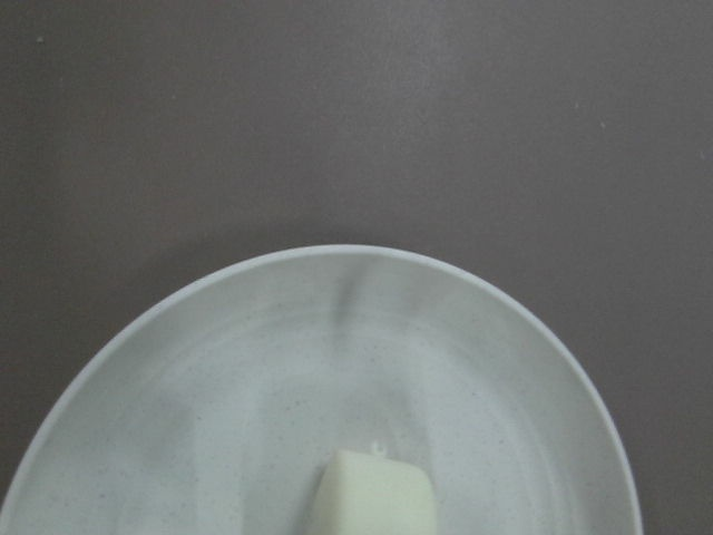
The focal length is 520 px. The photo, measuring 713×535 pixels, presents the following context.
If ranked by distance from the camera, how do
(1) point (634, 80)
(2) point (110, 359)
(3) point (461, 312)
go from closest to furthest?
(2) point (110, 359) < (3) point (461, 312) < (1) point (634, 80)

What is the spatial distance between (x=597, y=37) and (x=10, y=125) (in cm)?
23.9

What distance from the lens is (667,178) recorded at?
0.229 metres

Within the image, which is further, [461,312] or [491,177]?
[491,177]

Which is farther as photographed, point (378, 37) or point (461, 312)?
point (378, 37)

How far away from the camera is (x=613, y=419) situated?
20.5 centimetres

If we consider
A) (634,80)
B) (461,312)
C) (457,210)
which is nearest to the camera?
(461,312)

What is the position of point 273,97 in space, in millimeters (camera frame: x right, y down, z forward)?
(-31, -65, 195)

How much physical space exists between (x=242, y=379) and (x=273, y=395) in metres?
0.012

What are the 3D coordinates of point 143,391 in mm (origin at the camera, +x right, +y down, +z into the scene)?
(-65, 37, 157)

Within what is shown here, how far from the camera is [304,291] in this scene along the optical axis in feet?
0.557

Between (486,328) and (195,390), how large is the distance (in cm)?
9.9

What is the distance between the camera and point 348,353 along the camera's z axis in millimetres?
180

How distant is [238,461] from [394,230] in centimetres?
9.8

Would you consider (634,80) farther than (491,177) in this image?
Yes

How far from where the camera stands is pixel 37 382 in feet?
0.537

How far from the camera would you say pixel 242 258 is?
7.23 inches

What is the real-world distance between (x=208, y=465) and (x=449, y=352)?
0.292 feet

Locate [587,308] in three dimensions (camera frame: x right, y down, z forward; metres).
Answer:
(0.094, 0.015, 0.210)

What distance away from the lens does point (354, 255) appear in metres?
0.166

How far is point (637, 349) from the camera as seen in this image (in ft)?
0.697

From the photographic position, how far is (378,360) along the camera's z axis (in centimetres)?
18.2

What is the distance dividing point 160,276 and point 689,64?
0.829ft
